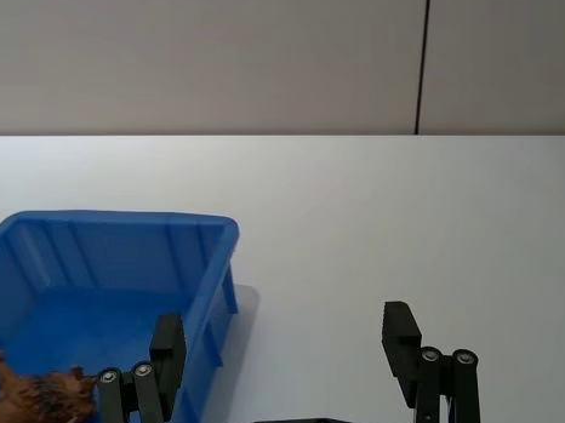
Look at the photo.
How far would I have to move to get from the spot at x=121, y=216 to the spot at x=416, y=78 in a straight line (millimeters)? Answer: Best guess: 363 mm.
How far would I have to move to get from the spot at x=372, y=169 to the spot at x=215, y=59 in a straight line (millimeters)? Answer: Best guess: 224 mm.
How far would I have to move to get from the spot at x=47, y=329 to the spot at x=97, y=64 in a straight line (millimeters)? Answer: Best guess: 354 mm.
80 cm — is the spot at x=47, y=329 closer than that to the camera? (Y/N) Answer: Y.
